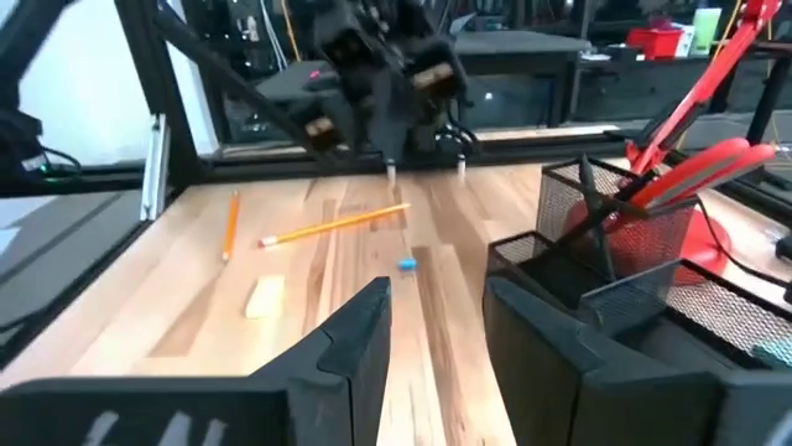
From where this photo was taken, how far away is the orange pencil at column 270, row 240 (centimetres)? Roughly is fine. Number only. 44
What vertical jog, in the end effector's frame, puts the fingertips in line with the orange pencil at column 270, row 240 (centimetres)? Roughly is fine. 12 down
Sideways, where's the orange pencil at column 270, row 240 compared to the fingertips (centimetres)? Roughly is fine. 16 to the left
